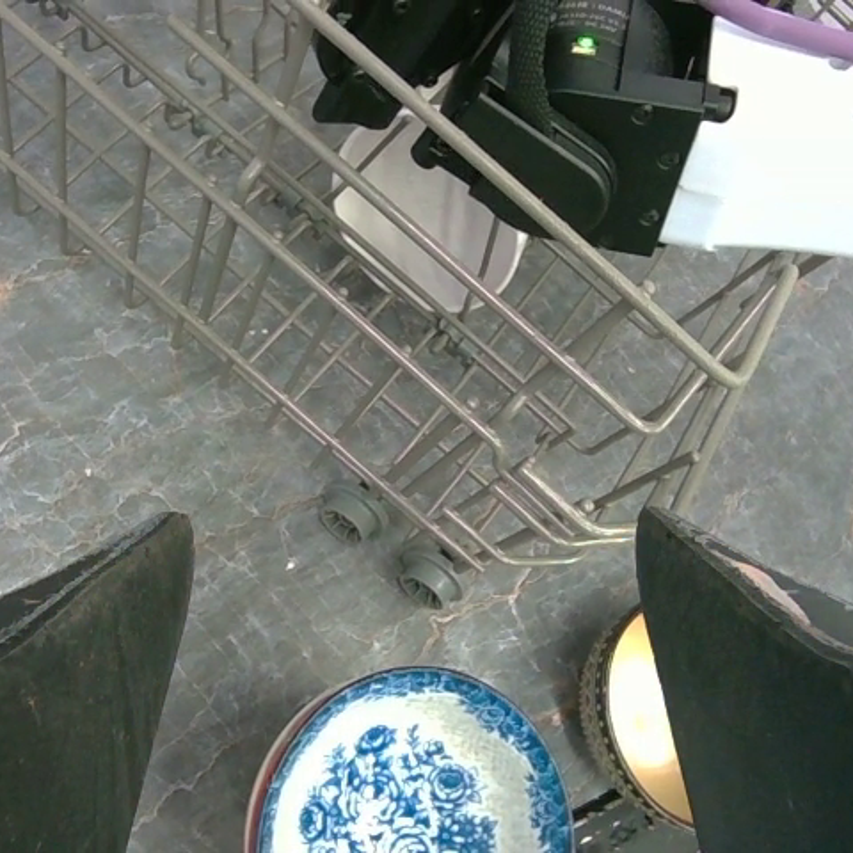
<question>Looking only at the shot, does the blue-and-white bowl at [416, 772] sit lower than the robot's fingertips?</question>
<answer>yes</answer>
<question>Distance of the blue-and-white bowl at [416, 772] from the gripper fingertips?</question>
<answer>20.7 centimetres</answer>
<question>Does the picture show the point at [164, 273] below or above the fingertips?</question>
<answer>above</answer>
